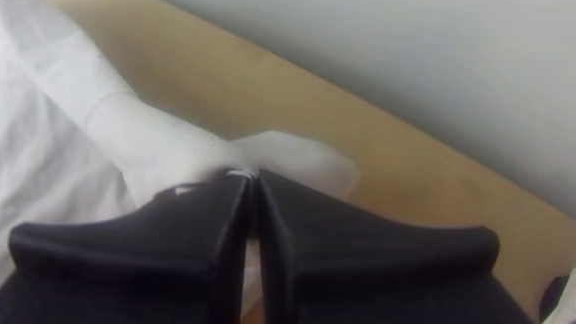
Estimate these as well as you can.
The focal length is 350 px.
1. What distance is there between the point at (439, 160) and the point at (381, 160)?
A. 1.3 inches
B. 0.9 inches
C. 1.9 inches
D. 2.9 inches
D
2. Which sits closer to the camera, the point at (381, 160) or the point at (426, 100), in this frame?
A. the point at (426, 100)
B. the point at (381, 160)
B
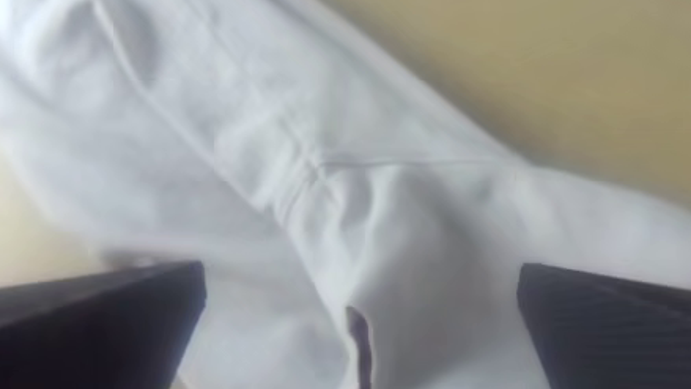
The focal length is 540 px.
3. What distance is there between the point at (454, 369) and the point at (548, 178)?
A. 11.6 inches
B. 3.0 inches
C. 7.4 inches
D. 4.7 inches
B
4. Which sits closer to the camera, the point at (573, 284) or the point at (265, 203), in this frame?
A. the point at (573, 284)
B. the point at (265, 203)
A
